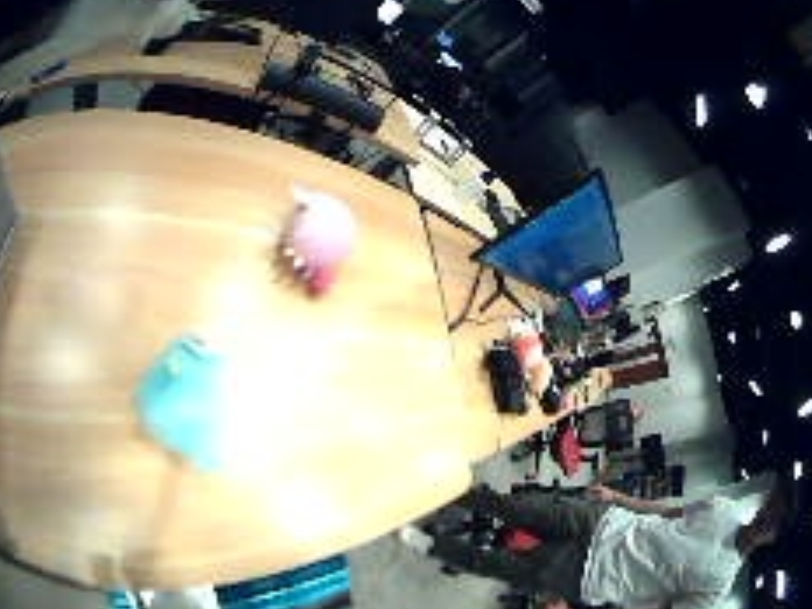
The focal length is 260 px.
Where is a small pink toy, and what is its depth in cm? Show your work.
Location: (316, 239)
Edge pixels: (285, 234), (349, 253)
Apparent span = √((349 - 285)² + (253 - 234)²) = 67 px
Real span ≈ 9.8 cm
Distance from the camera = focal length · real span / apparent span = 260 · 9.8 / 67 = 38.0 cm
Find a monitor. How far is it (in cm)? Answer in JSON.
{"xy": [561, 250], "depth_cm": 65.5}
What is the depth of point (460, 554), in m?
0.93
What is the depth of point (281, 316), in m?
0.37
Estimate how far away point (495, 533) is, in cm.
112.8
